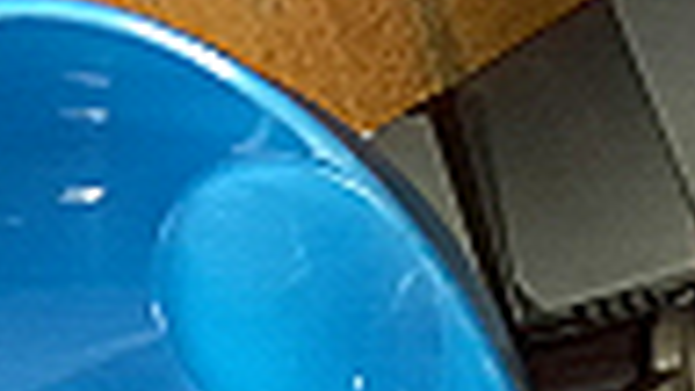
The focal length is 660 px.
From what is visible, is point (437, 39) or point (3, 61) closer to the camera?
point (3, 61)

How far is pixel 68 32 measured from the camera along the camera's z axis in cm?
13.6

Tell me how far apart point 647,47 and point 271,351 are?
0.386m

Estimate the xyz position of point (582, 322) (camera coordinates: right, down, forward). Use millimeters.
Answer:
(197, 106, 528)

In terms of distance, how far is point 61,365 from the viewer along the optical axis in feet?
0.618

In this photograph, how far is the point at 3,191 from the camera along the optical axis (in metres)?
0.176

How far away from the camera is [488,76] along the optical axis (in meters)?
0.607

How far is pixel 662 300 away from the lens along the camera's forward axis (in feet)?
1.552

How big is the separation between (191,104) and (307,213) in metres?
0.040

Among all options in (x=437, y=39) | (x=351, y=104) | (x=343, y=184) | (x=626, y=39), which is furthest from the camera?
(x=351, y=104)

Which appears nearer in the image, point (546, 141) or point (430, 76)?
point (546, 141)

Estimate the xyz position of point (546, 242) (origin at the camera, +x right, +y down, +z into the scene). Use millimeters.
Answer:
(173, 41, 553)

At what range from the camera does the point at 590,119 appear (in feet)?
1.723

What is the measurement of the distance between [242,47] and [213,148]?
1036 mm

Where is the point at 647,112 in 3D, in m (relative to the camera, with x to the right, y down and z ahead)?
(0.229, -0.064, 0.486)

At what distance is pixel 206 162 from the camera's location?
178 millimetres

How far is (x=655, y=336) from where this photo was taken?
382 millimetres

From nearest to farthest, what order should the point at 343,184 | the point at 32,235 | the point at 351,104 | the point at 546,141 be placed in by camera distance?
1. the point at 343,184
2. the point at 32,235
3. the point at 546,141
4. the point at 351,104

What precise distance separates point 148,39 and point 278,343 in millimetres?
93

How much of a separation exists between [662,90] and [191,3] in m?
0.985

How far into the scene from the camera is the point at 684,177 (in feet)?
1.435

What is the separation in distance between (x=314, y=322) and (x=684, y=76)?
14.67 inches
